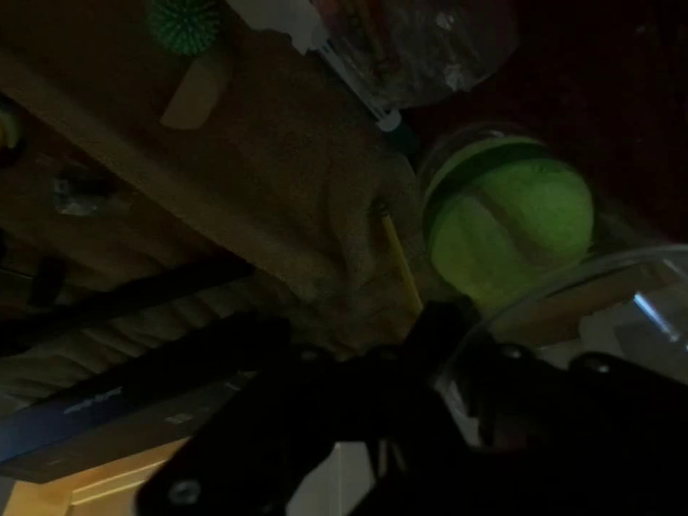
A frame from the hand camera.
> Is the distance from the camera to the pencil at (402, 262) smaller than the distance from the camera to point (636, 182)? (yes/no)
no
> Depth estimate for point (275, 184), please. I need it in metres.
0.401
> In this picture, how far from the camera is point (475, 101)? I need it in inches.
13.8
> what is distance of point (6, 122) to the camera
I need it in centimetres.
33.5
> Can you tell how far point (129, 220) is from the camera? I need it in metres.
0.427
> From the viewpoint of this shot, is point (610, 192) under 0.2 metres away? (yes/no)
no
